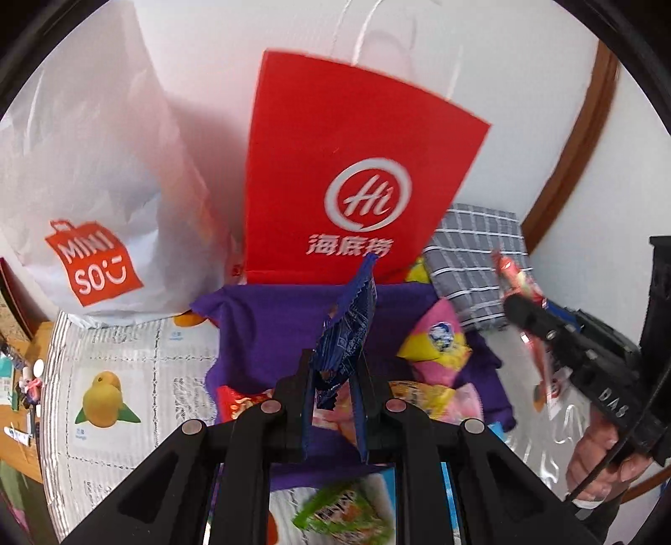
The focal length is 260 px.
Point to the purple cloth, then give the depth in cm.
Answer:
[269,323], 28.8 cm

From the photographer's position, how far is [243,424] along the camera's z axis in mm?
71

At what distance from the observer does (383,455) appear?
6.8cm

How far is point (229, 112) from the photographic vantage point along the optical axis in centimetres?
23.1

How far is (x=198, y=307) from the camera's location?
24.8cm

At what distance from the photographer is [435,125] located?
0.180m

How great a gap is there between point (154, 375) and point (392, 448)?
0.840 ft

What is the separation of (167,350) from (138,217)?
157mm

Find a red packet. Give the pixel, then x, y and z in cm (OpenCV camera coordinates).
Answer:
(235, 402), at (-7.9, 9.2, 18.9)

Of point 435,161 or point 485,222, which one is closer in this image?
point 435,161

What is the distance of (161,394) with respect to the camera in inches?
8.10

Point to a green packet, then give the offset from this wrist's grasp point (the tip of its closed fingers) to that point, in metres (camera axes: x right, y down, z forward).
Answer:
(344, 512), offset (0.011, 0.147, 0.023)

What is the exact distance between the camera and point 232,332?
24.7 cm

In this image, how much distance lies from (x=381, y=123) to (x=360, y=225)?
109 millimetres

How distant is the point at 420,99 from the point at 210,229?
231 millimetres

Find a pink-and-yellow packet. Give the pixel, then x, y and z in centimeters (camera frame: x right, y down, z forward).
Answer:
(436,348), at (12.1, 6.5, 27.2)

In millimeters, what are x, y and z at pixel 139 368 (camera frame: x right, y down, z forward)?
(-207, 84, 213)

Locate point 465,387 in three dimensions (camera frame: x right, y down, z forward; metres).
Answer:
(0.159, 0.114, 0.262)

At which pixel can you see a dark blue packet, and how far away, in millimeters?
(348, 331), 96 millimeters

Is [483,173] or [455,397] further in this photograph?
[483,173]

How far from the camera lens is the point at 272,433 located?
72 mm
